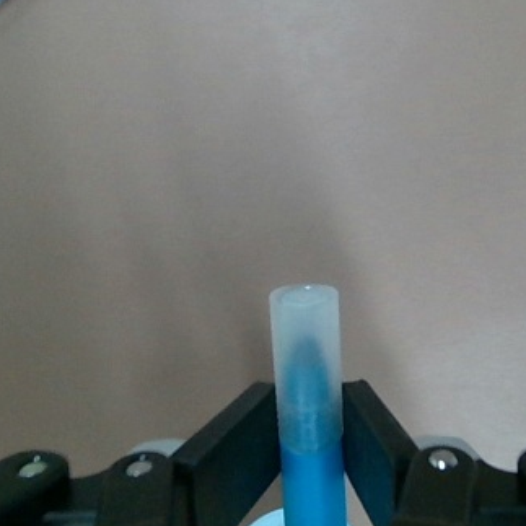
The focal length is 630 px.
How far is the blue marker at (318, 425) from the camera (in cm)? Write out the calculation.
Actual span ≈ 1.4 cm
Opposite edges: (279, 427), (343, 425)
Span in pixels = √((343 − 279)² + (427 − 425)²) = 64 px
Depth = focal length × actual span ÷ span in pixels = 630 × 1.4 ÷ 64 = 13.8 cm
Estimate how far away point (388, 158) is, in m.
0.381
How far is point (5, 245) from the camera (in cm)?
38.3
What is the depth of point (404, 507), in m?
0.097
